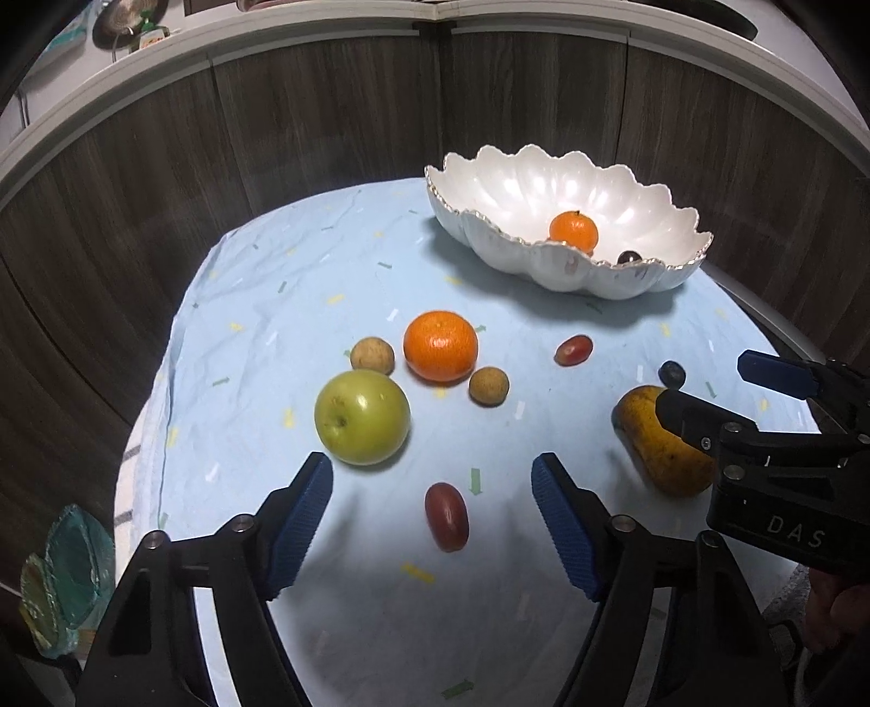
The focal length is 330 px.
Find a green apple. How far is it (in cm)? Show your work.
Position in the image: (360, 411)
Endpoints: (341, 373), (384, 459)
Apparent size = √((384 - 341)² + (459 - 373)²) = 96 px
Actual size ≈ 4.7 cm
Depth = focal length × actual size / apparent size = 330 × 4.7 / 96 = 16.2 cm
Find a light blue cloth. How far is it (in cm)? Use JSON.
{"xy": [327, 271], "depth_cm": 29.3}
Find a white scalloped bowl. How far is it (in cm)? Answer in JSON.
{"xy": [496, 202], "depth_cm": 35.1}
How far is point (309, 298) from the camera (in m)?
0.27
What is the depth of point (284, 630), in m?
0.11
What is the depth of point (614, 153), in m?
0.39
